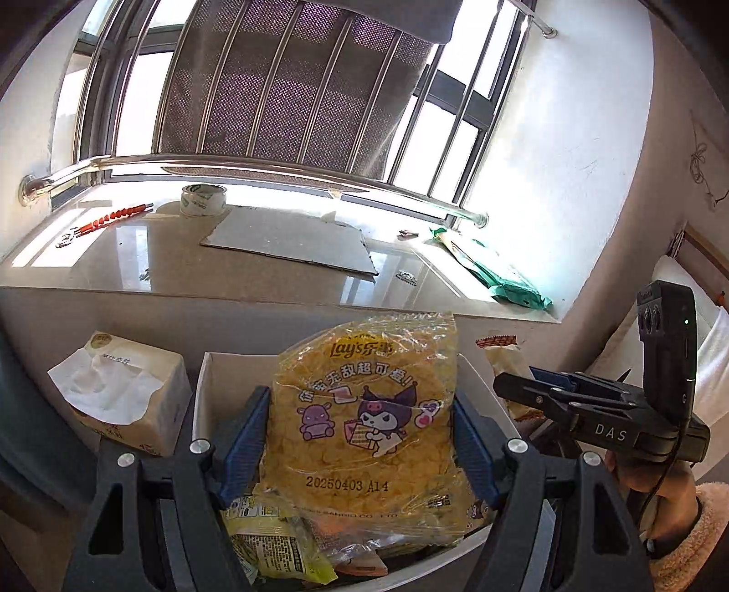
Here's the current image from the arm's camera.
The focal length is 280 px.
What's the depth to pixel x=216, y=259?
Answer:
It's about 0.341 meters away.
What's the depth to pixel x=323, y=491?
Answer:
It's about 0.085 meters away.
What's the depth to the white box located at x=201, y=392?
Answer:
It's about 0.184 meters away.
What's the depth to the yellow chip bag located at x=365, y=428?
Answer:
It's about 0.096 meters away.
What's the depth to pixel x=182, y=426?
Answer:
It's about 0.255 meters away.
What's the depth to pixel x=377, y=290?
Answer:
It's about 0.401 meters away.
